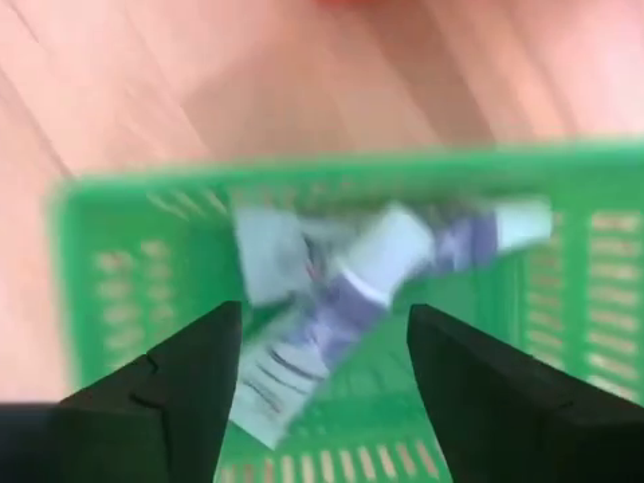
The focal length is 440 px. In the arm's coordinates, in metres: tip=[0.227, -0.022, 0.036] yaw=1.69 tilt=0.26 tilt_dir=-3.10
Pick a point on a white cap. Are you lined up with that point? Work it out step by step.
White cap: pixel (391, 252)
Spot straight below the gripper: (331, 308)
Gap right in the image ~ 0.015 m
Gap up in the image ~ 0.015 m
Image right, in the arm's axes = (cos(yaw), sin(yaw)) = (cos(1.69), sin(1.69)) = (-0.119, 0.993)
Image up, in the arm's axes = (-sin(yaw), cos(yaw)) = (-0.993, -0.119)
Move = gap right * image right + gap up * image up = 0.015 * (-0.119, 0.993) + 0.015 * (-0.993, -0.119) = (-0.017, 0.013) m
Goal = tip + move = (0.227, -0.022) + (-0.017, 0.013) = (0.210, -0.009) m
Distance to move = sqrt((-0.017)**2 + 0.013**2) = 0.021 m
Lined up (within 0.02 m)? 0.021 >= 0.02, so no
